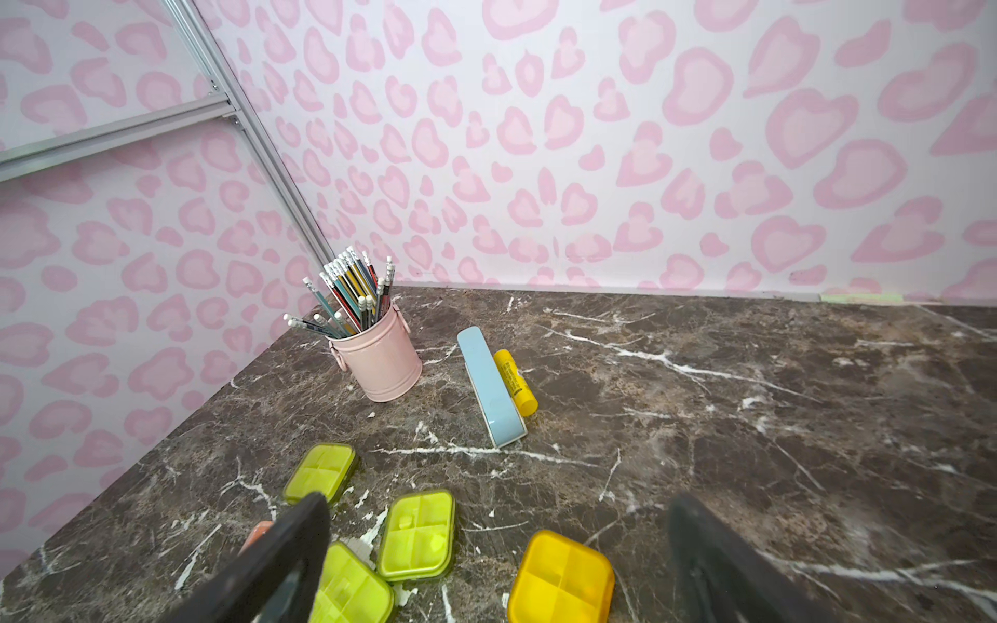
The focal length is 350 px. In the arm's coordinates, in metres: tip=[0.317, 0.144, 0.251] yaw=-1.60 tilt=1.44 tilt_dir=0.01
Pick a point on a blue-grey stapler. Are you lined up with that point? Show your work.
Blue-grey stapler: pixel (507, 429)
Going straight down, the gripper lands: below the image
Gap right in the image ≈ -0.047 m
Gap up in the image ≈ 0.193 m
Image right, in the arm's axes = (cos(yaw), sin(yaw)) = (cos(-1.60), sin(-1.60)) = (-0.029, -1.000)
Image up, in the arm's axes = (-sin(yaw), cos(yaw)) = (1.000, -0.029)
Move = gap right × image right + gap up × image up = -0.047 × (-0.029, -1.000) + 0.193 × (1.000, -0.029) = (0.194, 0.041) m
Target = tip + move = (0.317, 0.144) + (0.194, 0.041) = (0.511, 0.185) m
Distance to move = √(0.194² + 0.041²) = 0.198 m
Lined up (within 0.02 m)? 0.198 ≥ 0.02, so no
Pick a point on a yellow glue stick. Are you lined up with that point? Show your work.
Yellow glue stick: pixel (524, 398)
Going straight down, the gripper lands: below the image
Gap right in the image ≈ -0.027 m
Gap up in the image ≈ 0.235 m
Image right, in the arm's axes = (cos(yaw), sin(yaw)) = (cos(-1.60), sin(-1.60)) = (-0.029, -1.000)
Image up, in the arm's axes = (-sin(yaw), cos(yaw)) = (1.000, -0.029)
Move = gap right × image right + gap up × image up = -0.027 × (-0.029, -1.000) + 0.235 × (1.000, -0.029) = (0.236, 0.020) m
Target = tip + move = (0.317, 0.144) + (0.236, 0.020) = (0.553, 0.164) m
Distance to move = √(0.236² + 0.020²) = 0.237 m
Lined up (within 0.02 m)? 0.237 ≥ 0.02, so no
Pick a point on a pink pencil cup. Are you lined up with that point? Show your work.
Pink pencil cup: pixel (375, 353)
Going straight down, the gripper lands: below the image
Gap right in the image ≈ -0.209 m
Gap up in the image ≈ 0.299 m
Image right, in the arm's axes = (cos(yaw), sin(yaw)) = (cos(-1.60), sin(-1.60)) = (-0.029, -1.000)
Image up, in the arm's axes = (-sin(yaw), cos(yaw)) = (1.000, -0.029)
Move = gap right × image right + gap up × image up = -0.209 × (-0.029, -1.000) + 0.299 × (1.000, -0.029) = (0.305, 0.200) m
Target = tip + move = (0.317, 0.144) + (0.305, 0.200) = (0.622, 0.344) m
Distance to move = √(0.305² + 0.200²) = 0.365 m
Lined up (within 0.02 m)? 0.365 ≥ 0.02, so no
